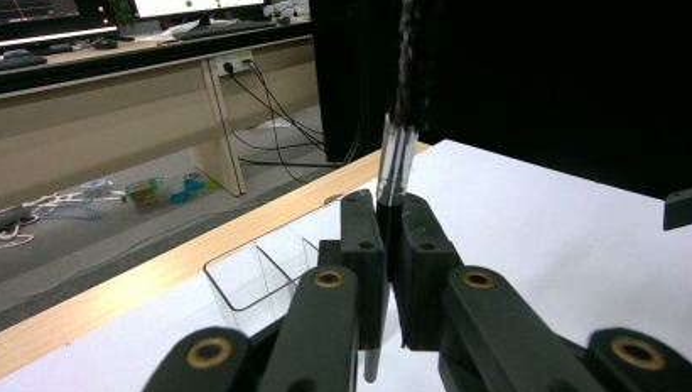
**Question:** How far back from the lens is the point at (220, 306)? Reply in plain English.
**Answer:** The point at (220, 306) lies at roughly 26.0 centimeters from the camera.

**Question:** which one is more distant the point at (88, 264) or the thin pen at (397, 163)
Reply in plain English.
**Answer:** Of the two, the point at (88, 264) and the thin pen at (397, 163), the farther is the point at (88, 264).

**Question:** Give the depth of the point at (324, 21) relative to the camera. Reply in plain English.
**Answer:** The camera depth at the point at (324, 21) is 127.9 centimeters.

